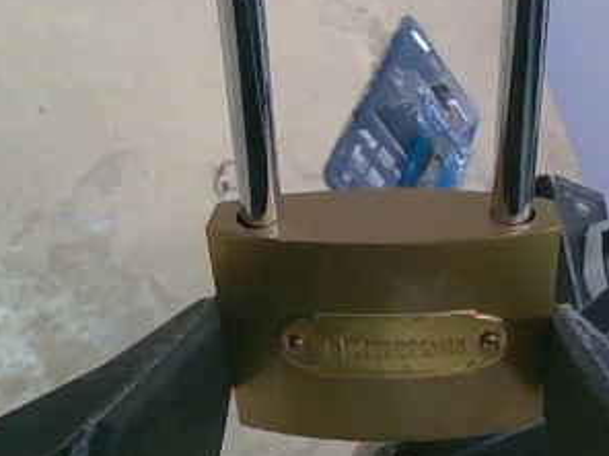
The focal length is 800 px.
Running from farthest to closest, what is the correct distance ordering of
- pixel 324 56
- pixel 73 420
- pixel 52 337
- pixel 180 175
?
pixel 324 56 > pixel 180 175 > pixel 52 337 > pixel 73 420

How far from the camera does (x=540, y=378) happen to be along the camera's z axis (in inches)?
5.27

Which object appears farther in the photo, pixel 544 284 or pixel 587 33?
pixel 587 33

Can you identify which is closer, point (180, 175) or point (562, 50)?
point (180, 175)

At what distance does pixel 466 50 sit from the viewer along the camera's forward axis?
0.652 meters

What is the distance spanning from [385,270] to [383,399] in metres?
0.023

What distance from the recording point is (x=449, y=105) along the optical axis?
56.1cm

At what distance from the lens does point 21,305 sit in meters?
0.312

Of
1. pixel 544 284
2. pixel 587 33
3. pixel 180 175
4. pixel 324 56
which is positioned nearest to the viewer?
pixel 544 284

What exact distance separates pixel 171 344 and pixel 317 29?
15.90 inches

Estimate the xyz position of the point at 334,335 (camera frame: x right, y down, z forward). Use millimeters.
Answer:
(5, 17, 129)

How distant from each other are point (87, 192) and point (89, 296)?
0.145 ft

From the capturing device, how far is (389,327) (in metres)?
0.127

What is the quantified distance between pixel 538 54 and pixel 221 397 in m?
0.081

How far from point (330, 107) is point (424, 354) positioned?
1.217 ft

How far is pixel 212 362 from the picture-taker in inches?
5.43

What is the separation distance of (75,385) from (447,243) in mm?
56

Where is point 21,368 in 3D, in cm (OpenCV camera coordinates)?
(-9.9, 5.0, 30.5)

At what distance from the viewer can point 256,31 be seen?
0.385 ft

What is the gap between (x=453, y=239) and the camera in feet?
0.403

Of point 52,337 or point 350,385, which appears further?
point 52,337

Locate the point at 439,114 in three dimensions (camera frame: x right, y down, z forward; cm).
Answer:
(9.0, -7.7, 53.0)

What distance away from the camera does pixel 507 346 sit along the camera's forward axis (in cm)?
12.9
